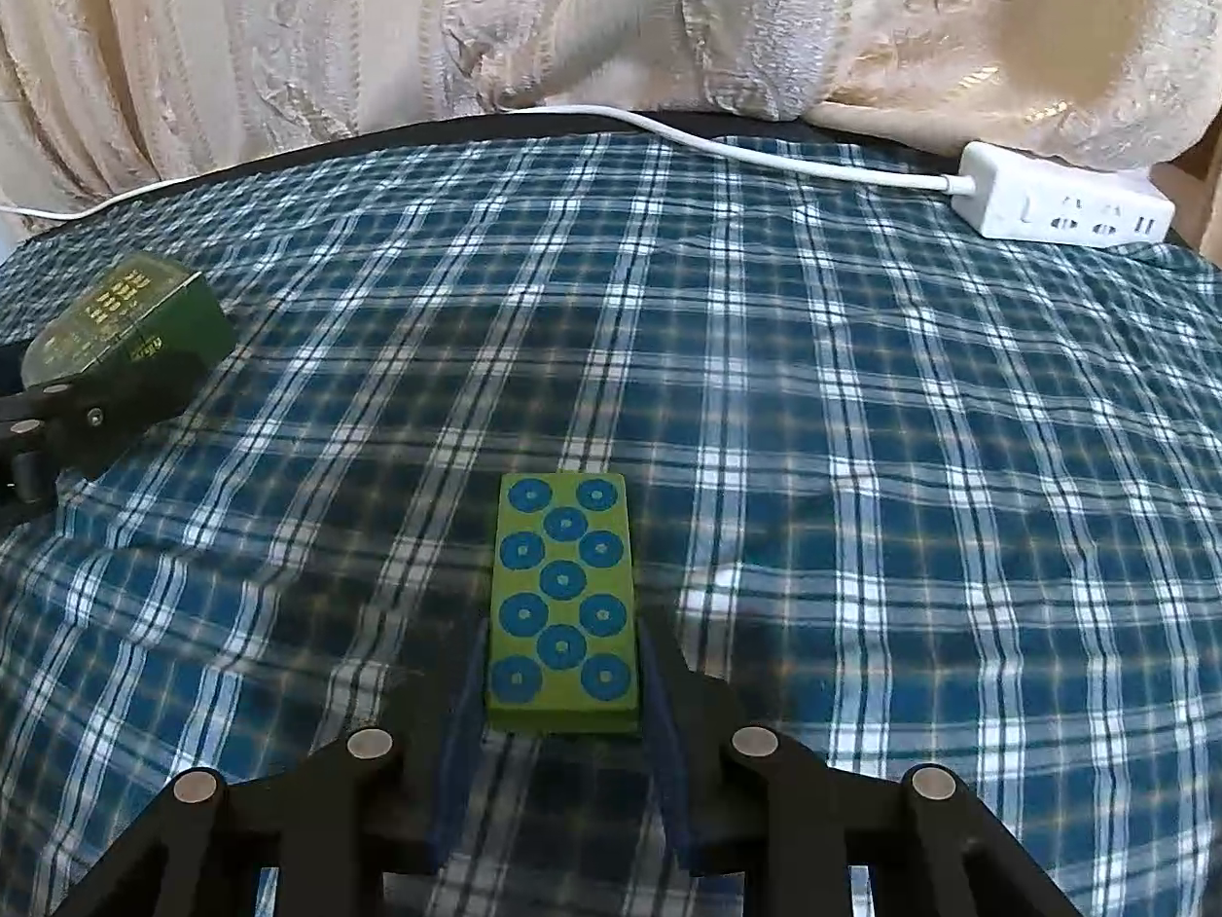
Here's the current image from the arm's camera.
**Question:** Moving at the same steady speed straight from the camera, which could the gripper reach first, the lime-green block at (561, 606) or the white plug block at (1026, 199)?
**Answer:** the lime-green block

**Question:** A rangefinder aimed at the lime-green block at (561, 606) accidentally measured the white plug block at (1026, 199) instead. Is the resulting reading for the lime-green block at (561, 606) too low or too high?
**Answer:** too high

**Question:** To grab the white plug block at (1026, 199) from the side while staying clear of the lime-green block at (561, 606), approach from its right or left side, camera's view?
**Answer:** right

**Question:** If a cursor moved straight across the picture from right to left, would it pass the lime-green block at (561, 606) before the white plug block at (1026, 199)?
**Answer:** no

